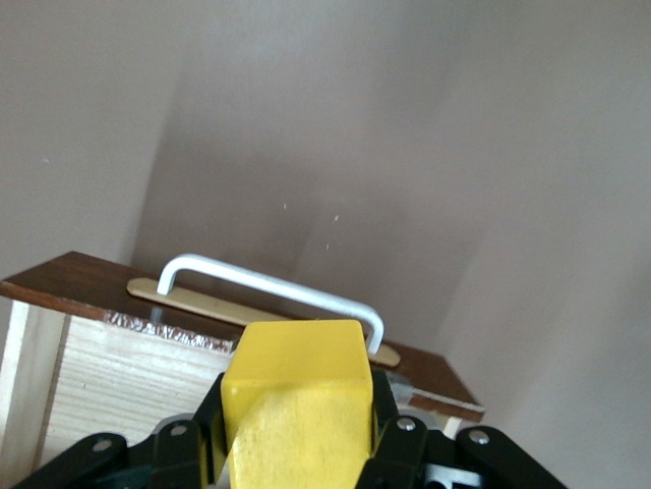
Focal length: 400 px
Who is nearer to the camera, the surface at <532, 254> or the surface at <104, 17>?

The surface at <104, 17>

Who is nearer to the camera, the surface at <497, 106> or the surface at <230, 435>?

The surface at <230, 435>

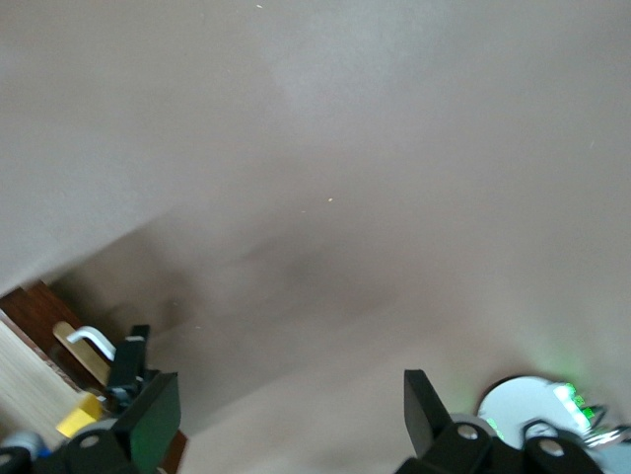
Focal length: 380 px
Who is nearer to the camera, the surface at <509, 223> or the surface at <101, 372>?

The surface at <101, 372>

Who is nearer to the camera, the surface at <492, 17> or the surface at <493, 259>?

The surface at <492, 17>

